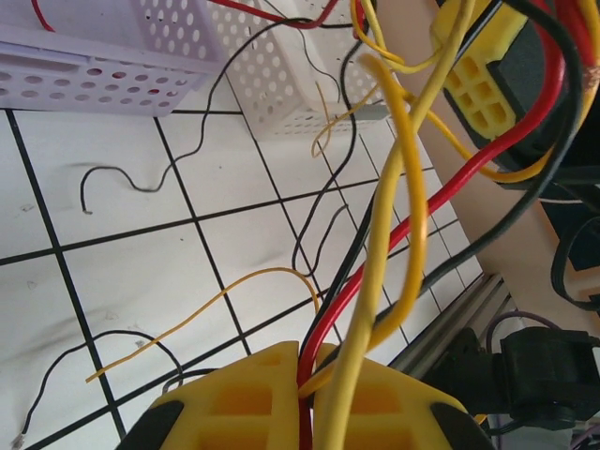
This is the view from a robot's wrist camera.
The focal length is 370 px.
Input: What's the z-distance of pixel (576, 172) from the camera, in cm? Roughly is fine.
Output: About 15 centimeters
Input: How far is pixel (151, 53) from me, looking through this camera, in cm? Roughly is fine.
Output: About 22 centimeters
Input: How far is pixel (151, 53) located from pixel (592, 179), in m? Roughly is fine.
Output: About 0.24 meters
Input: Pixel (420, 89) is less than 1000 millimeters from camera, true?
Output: Yes
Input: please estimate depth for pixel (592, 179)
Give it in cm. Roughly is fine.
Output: About 14 centimeters
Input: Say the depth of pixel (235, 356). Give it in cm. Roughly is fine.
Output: About 28 centimeters
